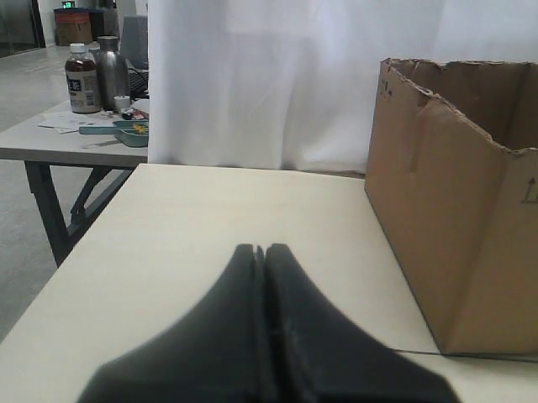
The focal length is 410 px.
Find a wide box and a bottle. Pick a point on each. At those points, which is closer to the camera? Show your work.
Wide box: pixel (454, 219), depth ≈ 35.5 cm
Bottle: pixel (83, 78), depth ≈ 98.7 cm
Compare the depths: 35.5 < 98.7
Closer: wide box
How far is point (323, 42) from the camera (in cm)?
63.0
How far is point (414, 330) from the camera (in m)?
0.401
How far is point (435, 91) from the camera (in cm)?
60.5
